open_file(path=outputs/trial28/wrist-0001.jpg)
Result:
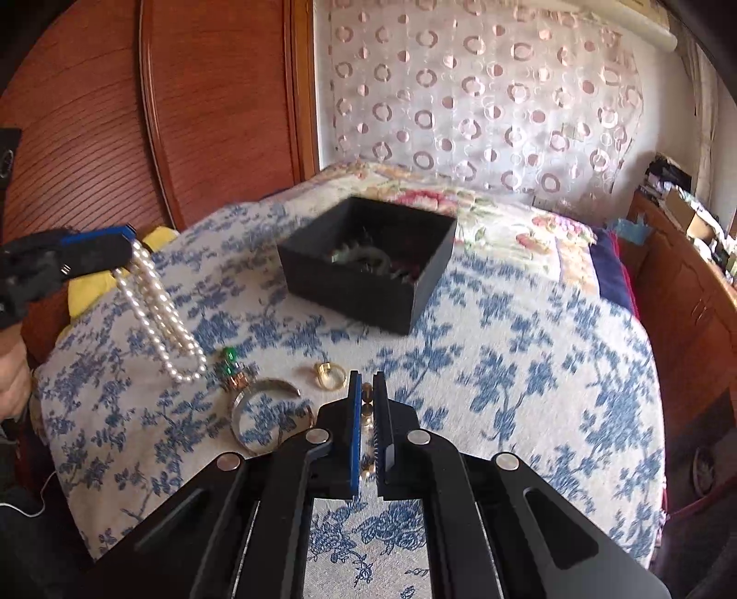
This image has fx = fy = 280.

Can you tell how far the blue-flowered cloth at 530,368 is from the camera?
about 204 millimeters
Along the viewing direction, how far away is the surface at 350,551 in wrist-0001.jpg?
about 118 millimeters
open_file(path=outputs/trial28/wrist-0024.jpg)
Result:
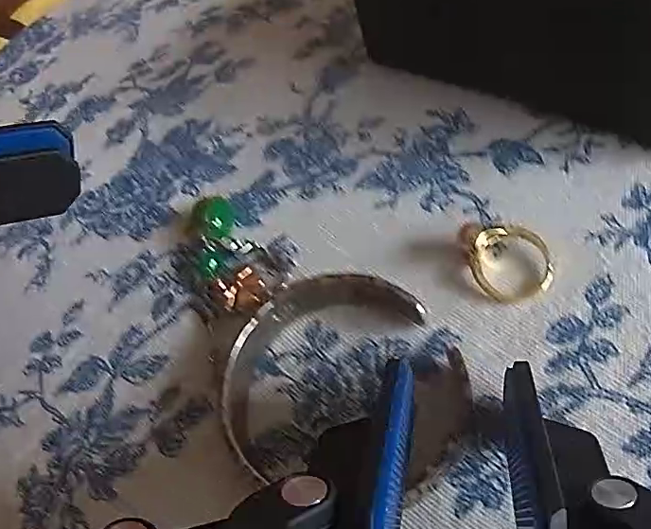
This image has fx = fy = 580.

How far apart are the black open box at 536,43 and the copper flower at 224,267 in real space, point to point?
about 114 millimeters
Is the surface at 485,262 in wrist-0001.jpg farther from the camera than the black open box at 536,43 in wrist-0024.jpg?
yes
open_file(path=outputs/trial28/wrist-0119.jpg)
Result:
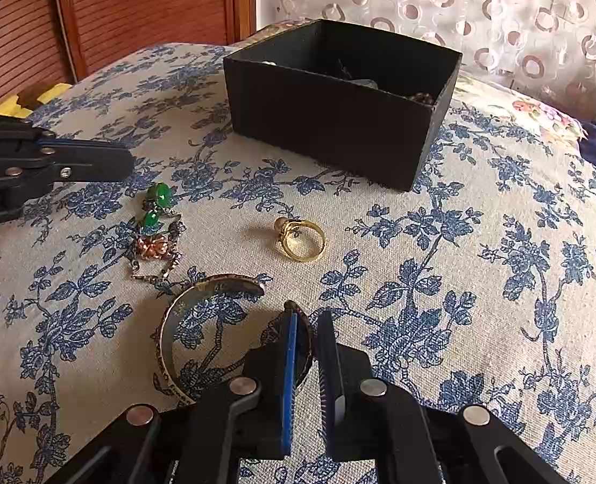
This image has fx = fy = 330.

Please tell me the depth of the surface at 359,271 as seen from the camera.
about 148 millimeters
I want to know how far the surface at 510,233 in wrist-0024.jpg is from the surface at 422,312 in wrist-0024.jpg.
about 31 millimeters
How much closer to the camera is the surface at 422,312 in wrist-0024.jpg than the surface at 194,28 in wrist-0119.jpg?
853 millimeters
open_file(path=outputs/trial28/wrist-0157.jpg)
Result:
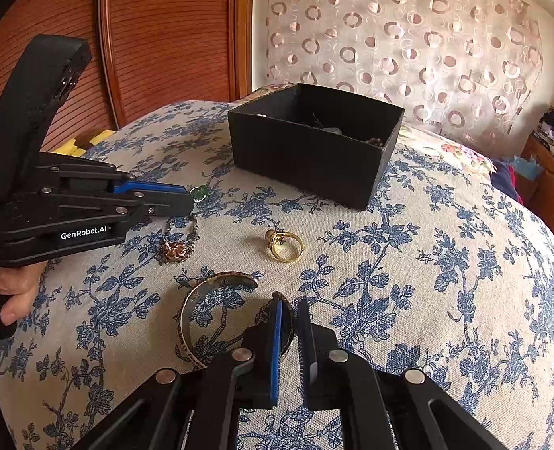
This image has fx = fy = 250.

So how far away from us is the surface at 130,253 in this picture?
about 156 millimeters
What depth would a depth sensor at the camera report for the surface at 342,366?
about 69 millimeters
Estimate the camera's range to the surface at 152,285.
about 138 millimeters
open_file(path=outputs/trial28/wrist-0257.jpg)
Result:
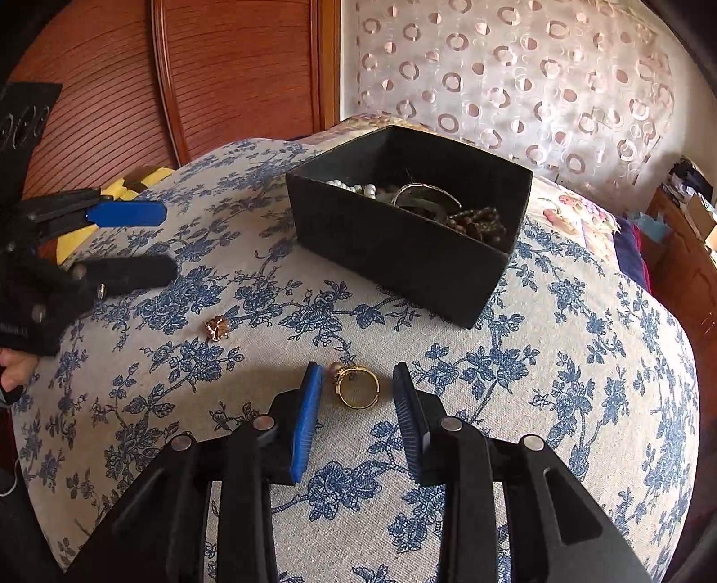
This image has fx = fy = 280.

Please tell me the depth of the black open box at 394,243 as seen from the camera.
about 135 millimeters
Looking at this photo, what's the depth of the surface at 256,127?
about 901 millimeters
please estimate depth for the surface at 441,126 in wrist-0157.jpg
about 1537 millimeters
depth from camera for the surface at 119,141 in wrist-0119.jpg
about 221 millimeters
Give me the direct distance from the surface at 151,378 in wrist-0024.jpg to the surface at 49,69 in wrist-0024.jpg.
about 228 millimeters
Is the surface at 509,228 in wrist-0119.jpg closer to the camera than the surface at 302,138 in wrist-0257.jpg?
yes
